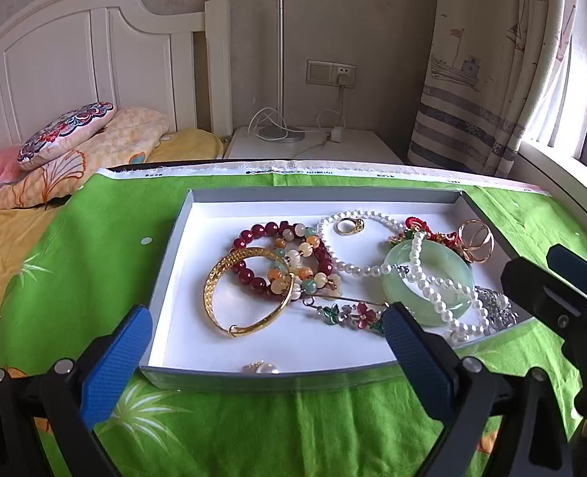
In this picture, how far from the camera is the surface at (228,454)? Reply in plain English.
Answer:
The range from the camera to the surface at (228,454) is 10.8 cm.
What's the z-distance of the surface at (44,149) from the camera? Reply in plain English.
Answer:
From the look of it, the surface at (44,149) is 50.9 cm from the camera.
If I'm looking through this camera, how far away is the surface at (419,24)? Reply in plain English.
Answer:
The distance between the lens and the surface at (419,24) is 72.0 cm.
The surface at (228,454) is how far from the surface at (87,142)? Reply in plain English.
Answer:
The surface at (228,454) lies at a distance from the surface at (87,142) of about 81.8 cm.
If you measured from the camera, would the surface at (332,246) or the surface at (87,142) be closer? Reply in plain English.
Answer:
Of the surface at (332,246) and the surface at (87,142), the one in front from the camera's view is the surface at (332,246).
